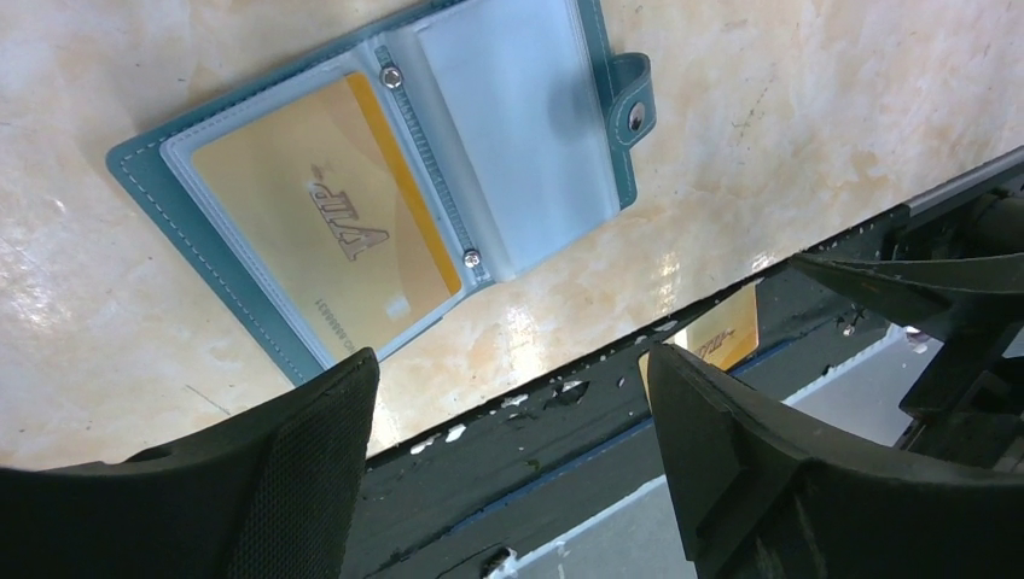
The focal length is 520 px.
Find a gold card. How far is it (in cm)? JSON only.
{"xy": [307, 175], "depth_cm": 15.4}
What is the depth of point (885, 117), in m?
0.296
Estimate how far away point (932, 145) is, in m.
0.332
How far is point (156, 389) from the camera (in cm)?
17.4
